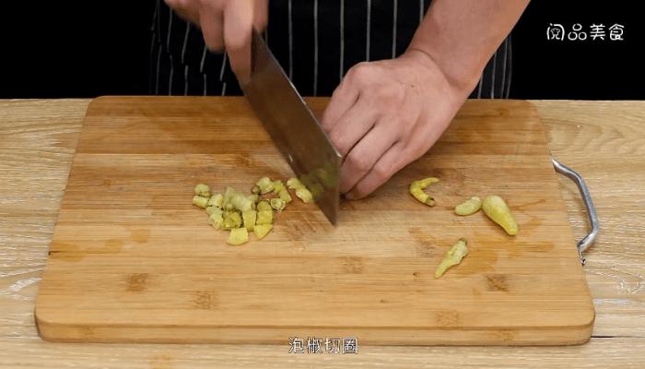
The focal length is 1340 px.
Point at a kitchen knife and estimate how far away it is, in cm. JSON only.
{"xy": [294, 127], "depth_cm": 101.7}
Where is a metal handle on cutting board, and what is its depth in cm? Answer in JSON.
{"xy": [587, 205], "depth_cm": 101.4}
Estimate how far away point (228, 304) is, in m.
0.924
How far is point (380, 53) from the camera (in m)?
1.107
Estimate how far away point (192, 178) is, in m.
1.027
